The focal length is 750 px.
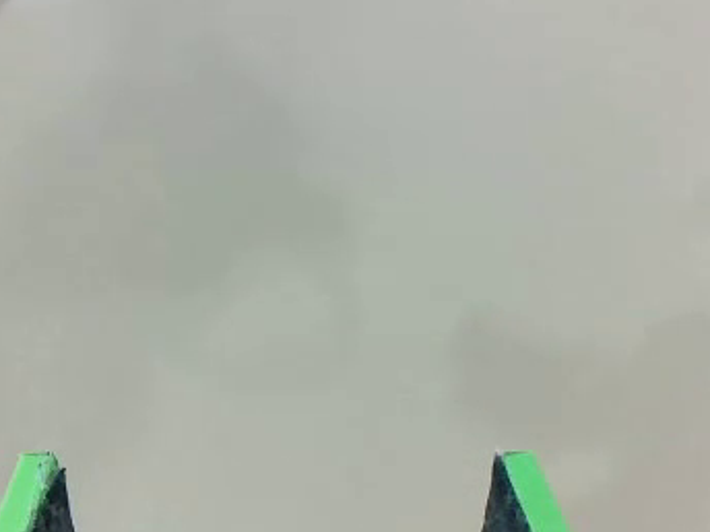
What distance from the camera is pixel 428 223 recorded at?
355 mm

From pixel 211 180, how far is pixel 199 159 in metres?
0.014

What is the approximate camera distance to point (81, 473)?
340 mm

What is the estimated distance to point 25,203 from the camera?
379 millimetres

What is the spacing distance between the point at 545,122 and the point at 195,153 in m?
0.178

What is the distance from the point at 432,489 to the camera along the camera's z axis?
32.3 centimetres

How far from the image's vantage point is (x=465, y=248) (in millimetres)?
350

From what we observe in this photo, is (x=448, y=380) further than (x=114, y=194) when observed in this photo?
No

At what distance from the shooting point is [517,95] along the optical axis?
36.9 centimetres

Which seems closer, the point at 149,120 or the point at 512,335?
the point at 512,335

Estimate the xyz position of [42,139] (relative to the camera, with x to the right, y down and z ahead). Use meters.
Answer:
(-0.173, -0.071, 0.388)

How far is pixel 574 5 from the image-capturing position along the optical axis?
0.380 meters

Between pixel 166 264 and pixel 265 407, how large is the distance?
85 mm

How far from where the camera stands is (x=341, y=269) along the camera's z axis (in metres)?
0.354

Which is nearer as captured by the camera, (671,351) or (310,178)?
(671,351)

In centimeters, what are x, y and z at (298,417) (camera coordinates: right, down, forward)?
(-2.6, 6.9, 33.7)

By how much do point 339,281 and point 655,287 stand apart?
150 mm

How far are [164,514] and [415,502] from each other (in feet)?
0.388

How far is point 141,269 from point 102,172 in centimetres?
6.0

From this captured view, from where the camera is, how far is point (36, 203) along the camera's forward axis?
378mm

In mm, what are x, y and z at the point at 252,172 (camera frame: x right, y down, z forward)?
(-51, -47, 369)
